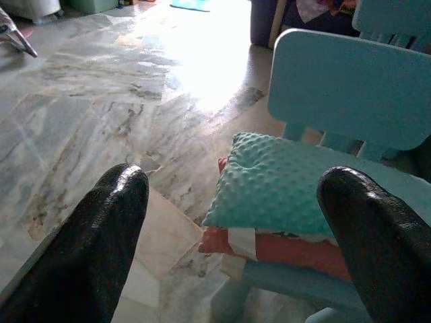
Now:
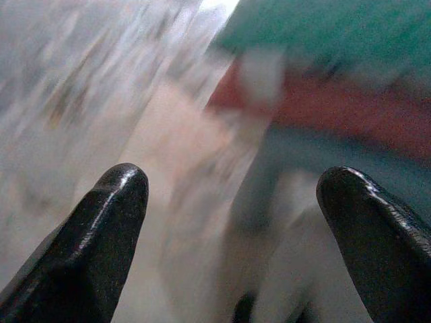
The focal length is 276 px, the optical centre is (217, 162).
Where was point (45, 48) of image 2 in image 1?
[16, 150]
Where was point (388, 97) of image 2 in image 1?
[318, 252]
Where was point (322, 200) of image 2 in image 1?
on the gripper
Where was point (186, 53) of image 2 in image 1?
[154, 151]
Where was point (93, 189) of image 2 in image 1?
on the gripper
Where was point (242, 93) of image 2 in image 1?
[228, 250]
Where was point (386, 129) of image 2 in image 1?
[319, 267]
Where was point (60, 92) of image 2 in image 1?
[38, 198]
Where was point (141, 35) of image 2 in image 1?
[111, 133]
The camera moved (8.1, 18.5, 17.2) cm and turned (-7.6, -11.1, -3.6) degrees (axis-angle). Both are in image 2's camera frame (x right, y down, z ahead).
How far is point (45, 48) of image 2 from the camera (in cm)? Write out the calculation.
In image 1: (16, 150)
Lens distortion: small
Corrected for the turn = (16, 150) rotated by (7.6, 11.1, 3.6) degrees = (88, 106)
Disparity in y = 106 − 48 = 58 px
Pixels from centre = 106 − 162 = -56 px
Depth = (focal length × move down − pixels from centre × move ahead) / disparity = (276 × 18.5 − (-56) × 17.2) / 58 = (5106 − (-963.2)) / 58 = 6069.2 / 58 = 104.6 cm
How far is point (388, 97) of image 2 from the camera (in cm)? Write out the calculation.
In image 1: (318, 252)
Lens distortion: small
Corrected for the turn = (318, 252) rotated by (7.6, 11.1, 3.6) degrees = (374, 227)
Disparity in y = 227 − 97 = 130 px
Pixels from centre = 227 − 162 = 65 px
Depth = (focal length × move down − pixels from centre × move ahead) / disparity = (276 × 18.5 − 65 × 17.2) / 130 = (5106 − 1118) / 130 = 3988 / 130 = 30.7 cm
